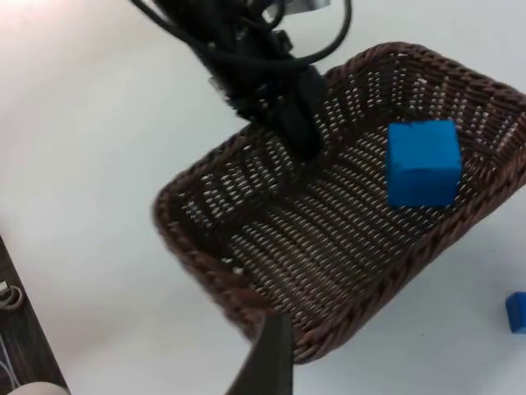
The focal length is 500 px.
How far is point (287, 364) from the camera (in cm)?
9.2
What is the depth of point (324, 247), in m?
0.45
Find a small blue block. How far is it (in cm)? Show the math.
Position in the image: (516, 311)
Endpoints: (515, 292), (515, 333)
Size in the image = 333 − 292 = 41 px
Real size ≈ 3.7 cm
Distance = focal length × real size ÷ size in the image = 500 × 3.7 ÷ 41 = 45.1 cm
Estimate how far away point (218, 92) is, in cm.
57.9
